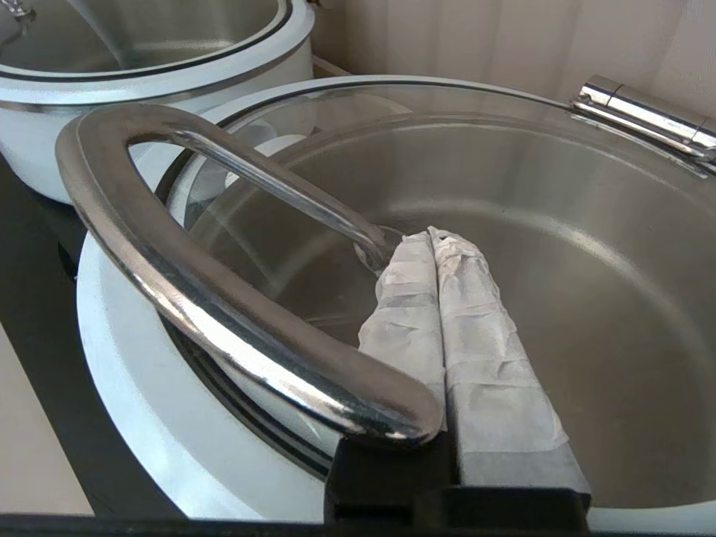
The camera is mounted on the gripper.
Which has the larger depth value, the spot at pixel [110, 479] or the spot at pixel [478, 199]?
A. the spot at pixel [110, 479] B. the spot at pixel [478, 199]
B
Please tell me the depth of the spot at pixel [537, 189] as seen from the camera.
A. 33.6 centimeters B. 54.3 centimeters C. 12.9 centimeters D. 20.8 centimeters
A
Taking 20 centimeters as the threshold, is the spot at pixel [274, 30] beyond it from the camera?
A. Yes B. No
A
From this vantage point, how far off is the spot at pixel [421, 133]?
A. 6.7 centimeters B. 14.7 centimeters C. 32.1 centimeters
C
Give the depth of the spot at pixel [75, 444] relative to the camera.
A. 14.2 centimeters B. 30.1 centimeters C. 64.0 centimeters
B
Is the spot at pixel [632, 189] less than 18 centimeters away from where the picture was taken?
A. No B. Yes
A
